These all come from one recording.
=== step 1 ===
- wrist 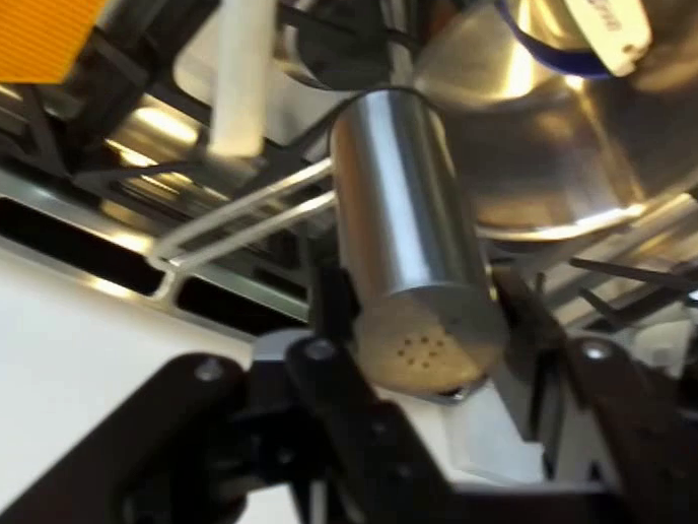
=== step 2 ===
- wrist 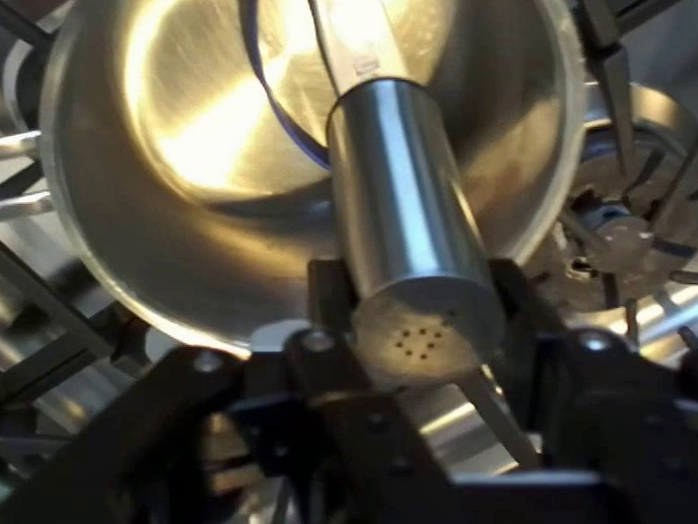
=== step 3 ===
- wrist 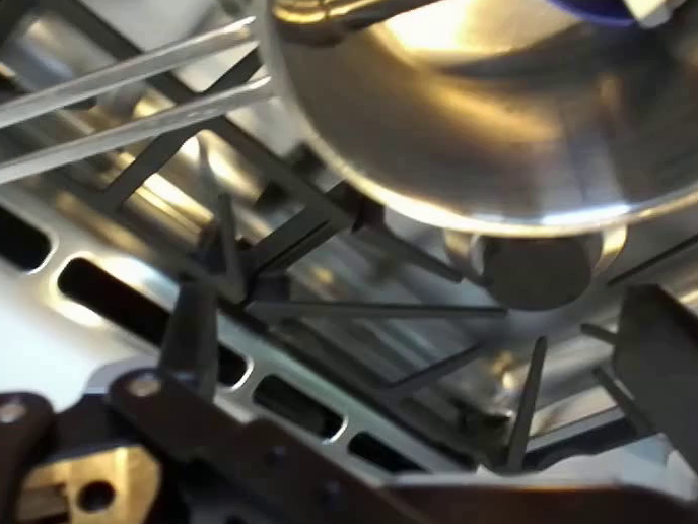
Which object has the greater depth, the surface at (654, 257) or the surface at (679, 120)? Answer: The surface at (654, 257).
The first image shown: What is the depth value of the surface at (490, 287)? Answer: Roughly 0.152 m.
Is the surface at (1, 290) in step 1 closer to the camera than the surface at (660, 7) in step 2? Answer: No.
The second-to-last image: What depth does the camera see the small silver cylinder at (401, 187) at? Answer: Roughly 0.168 m.
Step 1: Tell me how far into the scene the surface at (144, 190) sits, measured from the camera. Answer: Roughly 0.510 m.
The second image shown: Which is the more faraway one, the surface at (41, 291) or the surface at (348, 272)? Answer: The surface at (41, 291).
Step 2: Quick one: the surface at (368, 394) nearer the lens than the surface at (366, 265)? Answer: Yes.
